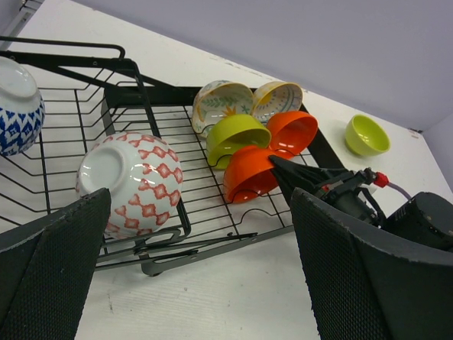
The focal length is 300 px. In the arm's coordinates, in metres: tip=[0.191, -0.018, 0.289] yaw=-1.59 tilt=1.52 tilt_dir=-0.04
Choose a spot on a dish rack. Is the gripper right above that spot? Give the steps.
Dish rack: at (17, 189)
Where the gripper would land: (116, 316)
Error right in the picture ≈ -0.153 m
Error up in the picture ≈ 0.135 m
Picture right, in the arm's axes = (cos(yaw), sin(yaw)) = (cos(-1.59), sin(-1.59)) = (-0.019, -1.000)
Picture up, in the arm's axes = (-sin(yaw), cos(yaw)) = (1.000, -0.019)
Move = error right × picture right + error up × picture up = -0.153 × (-0.019, -1.000) + 0.135 × (1.000, -0.019) = (0.138, 0.150) m
Target = tip + move = (0.191, -0.018) + (0.138, 0.150) = (0.329, 0.132) m
Length of the move = √(0.138² + 0.150²) = 0.204 m
Lined up (within 0.02 m)? 0.204 ≥ 0.02, so no
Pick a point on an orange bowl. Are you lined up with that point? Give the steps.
Orange bowl: at (251, 163)
Where the gripper would land: (116, 316)
Error right in the picture ≈ 0.136 m
Error up in the picture ≈ 0.188 m
Picture right, in the arm's axes = (cos(yaw), sin(yaw)) = (cos(-1.59), sin(-1.59)) = (-0.019, -1.000)
Picture up, in the arm's axes = (-sin(yaw), cos(yaw)) = (1.000, -0.019)
Move = error right × picture right + error up × picture up = 0.136 × (-0.019, -1.000) + 0.188 × (1.000, -0.019) = (0.185, -0.140) m
Target = tip + move = (0.191, -0.018) + (0.185, -0.140) = (0.376, -0.158) m
Length of the move = √(0.185² + (-0.140)²) = 0.232 m
Lined up (within 0.02 m)? 0.232 ≥ 0.02, so no
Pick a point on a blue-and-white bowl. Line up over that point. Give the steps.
Blue-and-white bowl: at (4, 103)
Where the gripper would land: (116, 316)
Error right in the picture ≈ -0.152 m
Error up in the picture ≈ 0.137 m
Picture right, in the arm's axes = (cos(yaw), sin(yaw)) = (cos(-1.59), sin(-1.59)) = (-0.019, -1.000)
Picture up, in the arm's axes = (-sin(yaw), cos(yaw)) = (1.000, -0.019)
Move = error right × picture right + error up × picture up = -0.152 × (-0.019, -1.000) + 0.137 × (1.000, -0.019) = (0.140, 0.149) m
Target = tip + move = (0.191, -0.018) + (0.140, 0.149) = (0.331, 0.131) m
Length of the move = √(0.140² + 0.149²) = 0.204 m
Lined up to begin with (within 0.02 m)? 0.204 ≥ 0.02, so no
